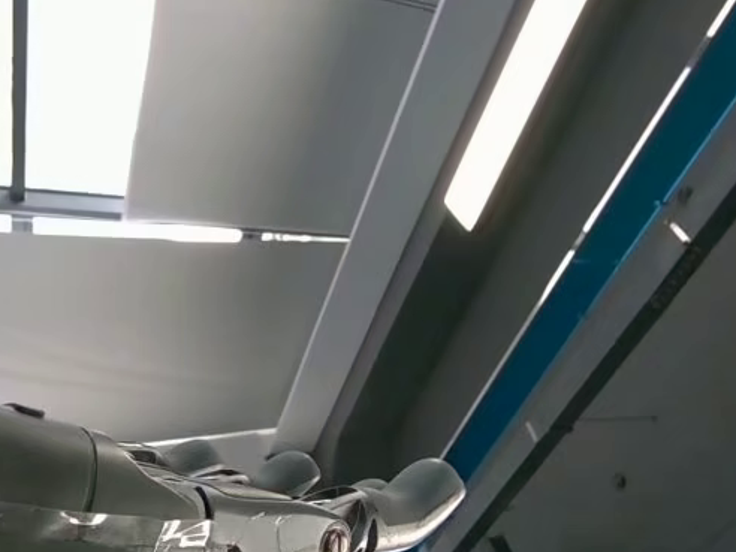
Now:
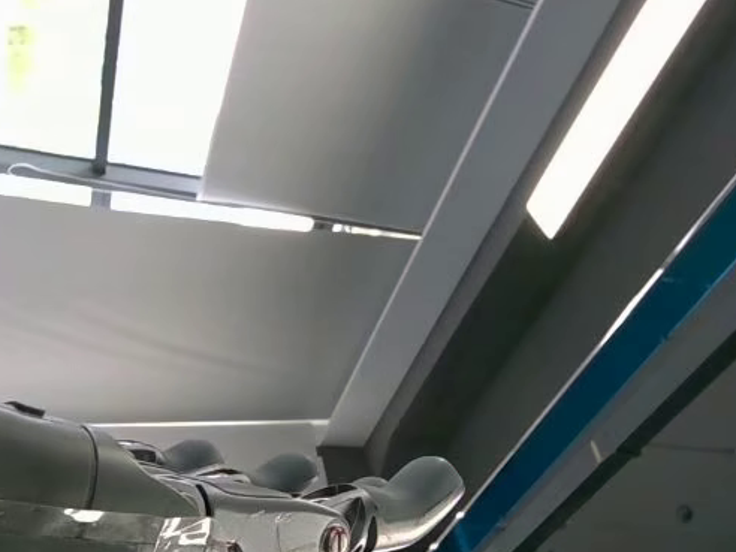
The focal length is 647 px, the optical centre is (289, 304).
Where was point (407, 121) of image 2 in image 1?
[325, 127]
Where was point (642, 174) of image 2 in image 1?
[551, 163]
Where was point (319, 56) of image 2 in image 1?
[232, 68]
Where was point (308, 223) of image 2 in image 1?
[237, 234]
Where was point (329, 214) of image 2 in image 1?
[256, 224]
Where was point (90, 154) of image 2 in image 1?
[7, 182]
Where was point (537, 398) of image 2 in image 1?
[475, 386]
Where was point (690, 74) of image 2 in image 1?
[585, 66]
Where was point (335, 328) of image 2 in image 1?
[274, 336]
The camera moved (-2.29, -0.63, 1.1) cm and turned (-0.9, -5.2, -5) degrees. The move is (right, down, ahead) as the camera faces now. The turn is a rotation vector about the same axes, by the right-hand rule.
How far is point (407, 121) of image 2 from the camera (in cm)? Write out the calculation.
In image 1: (325, 127)
Lens distortion: small
Without the rotation = (325, 127) rotated by (0.9, 5.2, 5) degrees = (401, 121)
Shift in x = 401 − 407 = -6 px, too small to triangulate
Depth ≈ 224.9 cm
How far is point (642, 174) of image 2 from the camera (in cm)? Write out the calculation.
In image 1: (551, 163)
Lens distortion: small
Without the rotation = (551, 163) rotated by (0.9, 5.2, 5) degrees = (636, 173)
Shift in x = 636 − 642 = -6 px, too small to triangulate
Depth ≈ 232.4 cm
